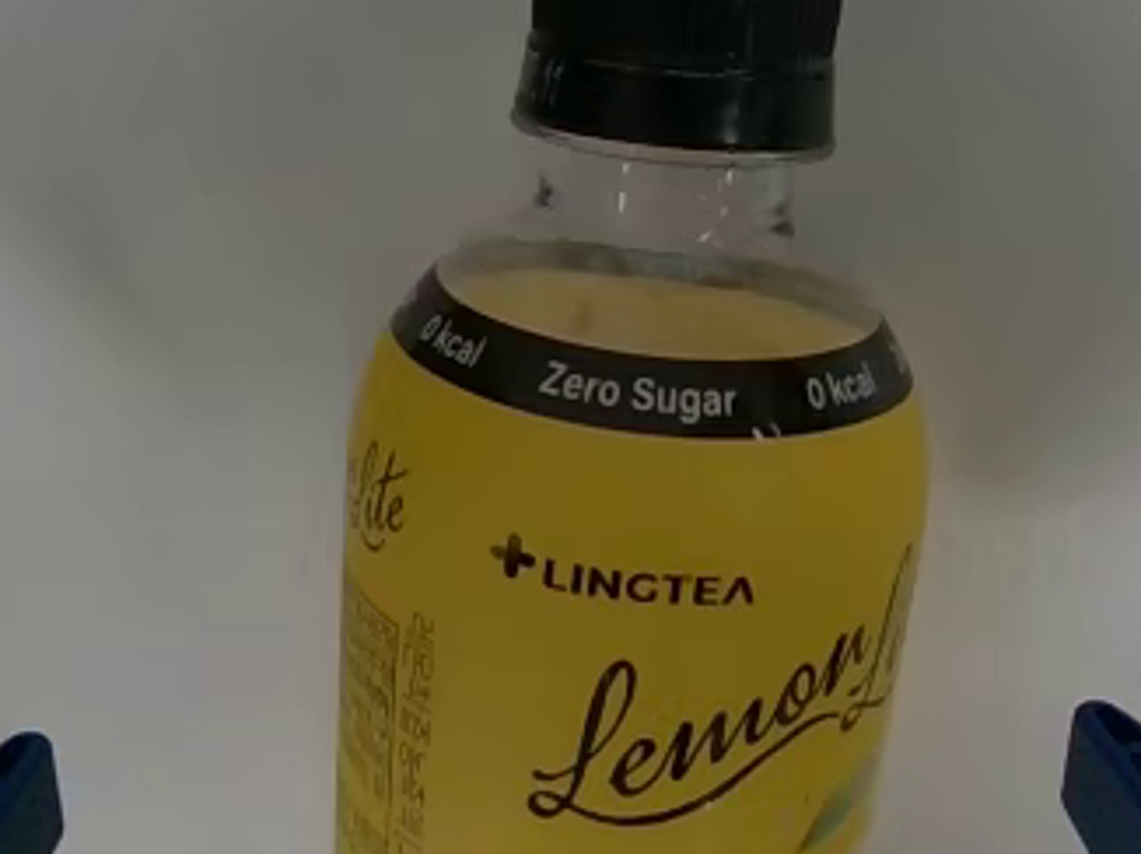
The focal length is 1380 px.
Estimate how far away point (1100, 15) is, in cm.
15.6
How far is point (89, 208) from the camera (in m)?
0.199
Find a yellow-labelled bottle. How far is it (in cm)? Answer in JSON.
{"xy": [635, 817], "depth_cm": 13.2}
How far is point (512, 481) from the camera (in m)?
0.125
